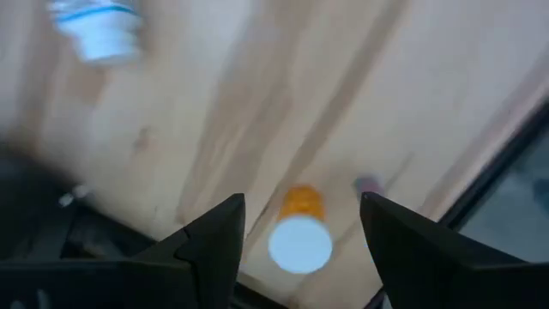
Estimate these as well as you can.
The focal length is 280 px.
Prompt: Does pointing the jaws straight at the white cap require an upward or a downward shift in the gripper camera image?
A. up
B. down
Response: B. down

